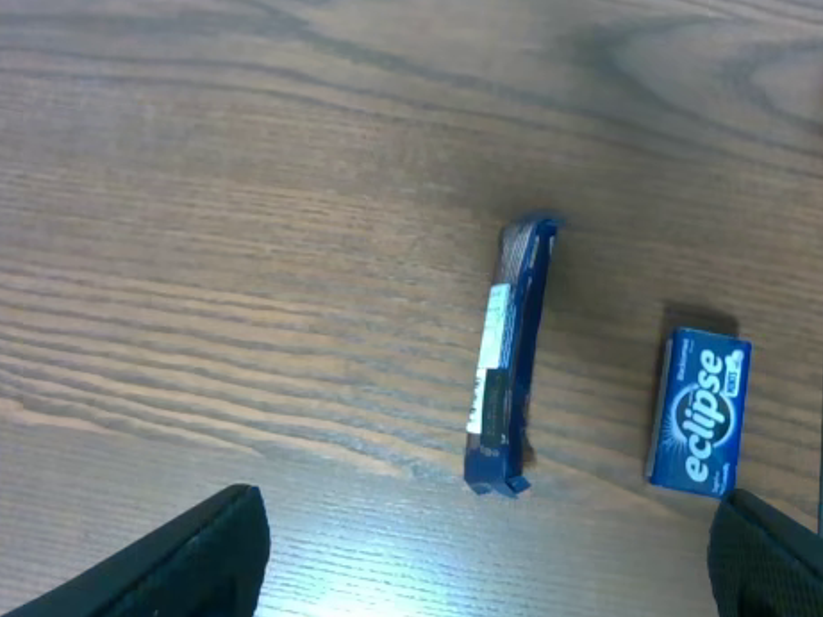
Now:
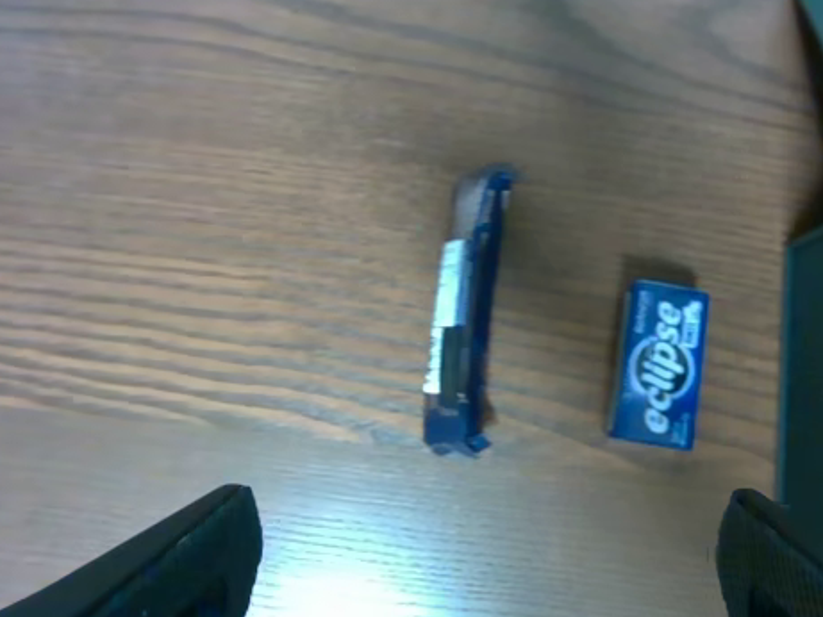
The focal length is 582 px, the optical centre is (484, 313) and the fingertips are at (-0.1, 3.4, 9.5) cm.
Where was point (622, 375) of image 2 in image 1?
[662, 421]
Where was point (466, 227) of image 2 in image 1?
[512, 271]
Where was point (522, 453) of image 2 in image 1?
[560, 496]
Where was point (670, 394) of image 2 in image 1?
[711, 443]
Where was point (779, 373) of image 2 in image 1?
[821, 424]
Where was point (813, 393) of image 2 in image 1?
out of view
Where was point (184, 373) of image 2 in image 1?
[236, 403]
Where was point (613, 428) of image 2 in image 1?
[652, 475]
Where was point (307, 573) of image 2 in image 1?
[346, 605]
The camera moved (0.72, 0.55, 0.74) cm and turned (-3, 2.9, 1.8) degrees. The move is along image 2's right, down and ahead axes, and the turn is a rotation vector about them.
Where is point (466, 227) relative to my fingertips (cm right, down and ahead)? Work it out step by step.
Same point in image 1: (512, 271)
Lens distortion: small
Without the rotation = (512, 271) rotated by (3, -2.9, -1.8) degrees = (481, 240)
Disparity in x = 481 - 466 = 15 px
Pixels from centre = 481 - 484 = -3 px
Depth = (focal length * move right - pixels from centre * move ahead) / disparity = (582 * 0.72 - (-3) * 0.74) / 15 = (419.04 - (-2.22)) / 15 = 421.26 / 15 = 28.1 cm
Right of the camera = (x - centre x) * depth / focal length = (466 - 484) * 28.1 / 582 = -0.9 cm
Down from the camera = (y - centre y) * depth / focal length = (227 - 313) * 28.1 / 582 = -4.2 cm
From the fingertips = (right, down, depth) - fingertips = (-0.9, -4.2, 28.1) - (-0.1, 3.4, 9.5) = (-0.8, -7.6, 18.6) cm
If I closed now, would that point be between the fingertips? no
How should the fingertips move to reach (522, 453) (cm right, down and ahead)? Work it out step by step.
Same point in image 1: (560, 496)
Lens distortion: small, but the shift is too small to rely on once the turn is undone
Depth ≈ 28.7 cm
Right of the camera = (x - centre x) * depth / focal length = (522 - 484) * 28.7 / 582 = 1.9 cm
Down from the camera = (y - centre y) * depth / focal length = (453 - 313) * 28.7 / 582 = 6.9 cm
From the fingertips = (right, down, depth) - fingertips = (1.9, 6.9, 28.7) - (-0.1, 3.4, 9.5) = (2.0, 3.5, 19.2) cm
If I closed now, would that point be between the fingertips? no
